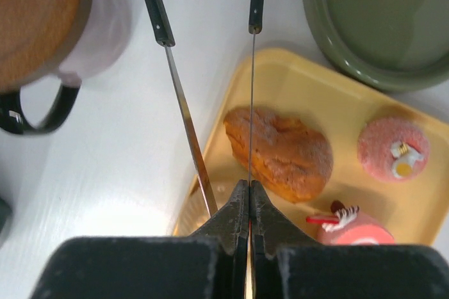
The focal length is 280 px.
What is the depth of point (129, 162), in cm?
22.1
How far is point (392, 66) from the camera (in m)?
0.224
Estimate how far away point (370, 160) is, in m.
0.223
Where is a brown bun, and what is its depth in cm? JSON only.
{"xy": [293, 158], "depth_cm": 21.0}
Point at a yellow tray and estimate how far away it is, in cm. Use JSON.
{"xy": [309, 93], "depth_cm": 22.6}
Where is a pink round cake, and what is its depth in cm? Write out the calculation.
Position in the image: (392, 141)
Edge pixels: (393, 118), (393, 180)
Size in pixels = 180 - 118 = 62 px
Actual size ≈ 5.1 cm
Distance from the camera = focal length · actual size / size in pixels = 280 · 5.1 / 62 = 23.0 cm
